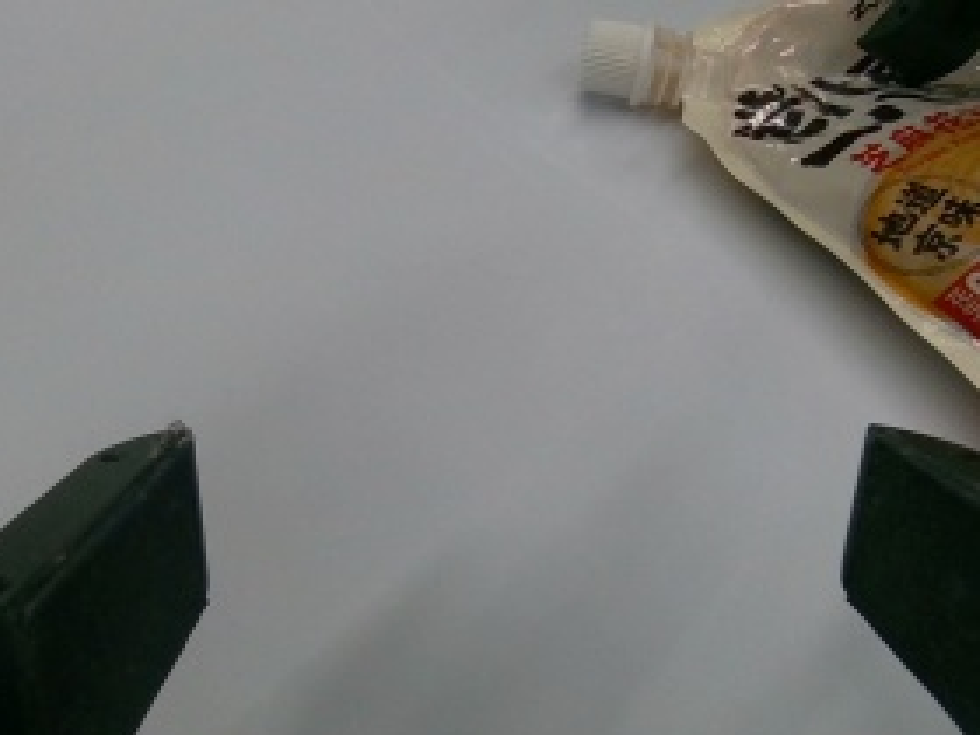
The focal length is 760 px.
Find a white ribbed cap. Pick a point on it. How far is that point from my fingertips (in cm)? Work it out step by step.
Where the fingertips would meet: at (506, 470), depth: about 11.4 cm
White ribbed cap: at (617, 43), depth: about 19.4 cm
Forward = object depth - fingertip depth = 19.4 - 11.4 = 8.0 cm
Right of the fingertips: about 3.6 cm
Down from the fingertips: about -10.4 cm
Distance = sqrt(forward^2 + right^2 + down^2) = sqrt(8.0^2 + 3.6^2 + (-10.4)^2) = 13.6 cm
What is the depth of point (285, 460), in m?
0.158
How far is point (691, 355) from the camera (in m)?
0.160
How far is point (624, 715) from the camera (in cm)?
12.4
